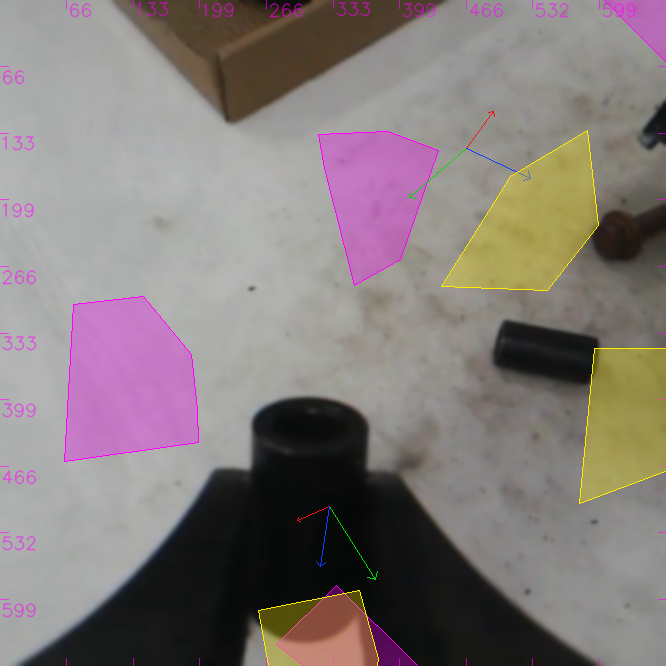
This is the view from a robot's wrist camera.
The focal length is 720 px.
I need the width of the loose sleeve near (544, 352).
1.7 centimetres
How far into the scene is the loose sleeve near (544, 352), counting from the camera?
26.1 centimetres
